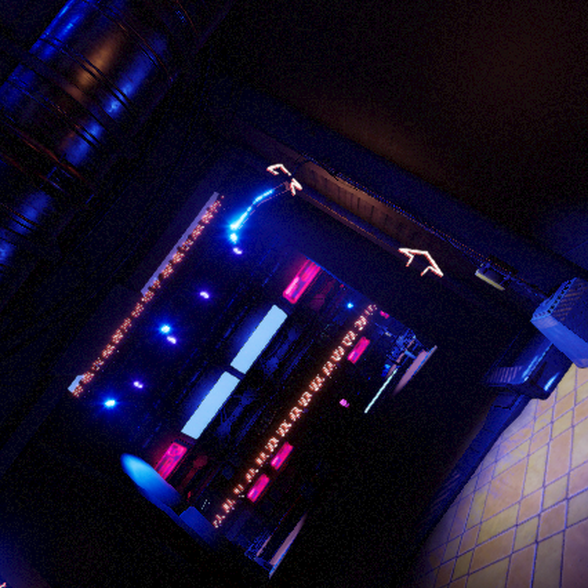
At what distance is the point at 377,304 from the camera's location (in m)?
20.9

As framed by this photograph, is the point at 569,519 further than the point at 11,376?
No

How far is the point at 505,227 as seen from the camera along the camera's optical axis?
853cm

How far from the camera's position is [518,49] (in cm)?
513

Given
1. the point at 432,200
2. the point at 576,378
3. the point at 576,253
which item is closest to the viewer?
the point at 576,378

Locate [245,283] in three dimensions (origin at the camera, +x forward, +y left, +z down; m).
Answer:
(27.44, 3.20, -0.67)

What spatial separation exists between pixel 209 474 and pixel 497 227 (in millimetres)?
24347

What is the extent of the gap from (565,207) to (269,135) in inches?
215

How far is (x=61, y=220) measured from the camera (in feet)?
20.0

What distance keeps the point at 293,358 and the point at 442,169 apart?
21.2 m

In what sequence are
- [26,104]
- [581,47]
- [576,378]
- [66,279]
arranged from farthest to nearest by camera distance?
[66,279] → [576,378] → [26,104] → [581,47]

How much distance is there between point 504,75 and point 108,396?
147 feet

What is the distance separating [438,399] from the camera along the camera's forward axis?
49.9 ft

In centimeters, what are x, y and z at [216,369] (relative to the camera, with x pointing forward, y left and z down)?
(2643, 486, 455)

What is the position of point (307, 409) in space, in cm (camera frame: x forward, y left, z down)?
(3989, -93, 1028)

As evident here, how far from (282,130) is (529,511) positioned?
778 centimetres

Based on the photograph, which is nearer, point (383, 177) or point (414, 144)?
point (414, 144)

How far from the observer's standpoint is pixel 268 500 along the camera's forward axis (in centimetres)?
3965

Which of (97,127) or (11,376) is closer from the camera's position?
(97,127)

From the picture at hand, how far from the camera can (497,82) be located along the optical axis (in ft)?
18.7

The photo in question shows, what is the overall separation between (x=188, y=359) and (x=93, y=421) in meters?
6.46

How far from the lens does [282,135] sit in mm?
9316

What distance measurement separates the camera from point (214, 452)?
87.8 ft
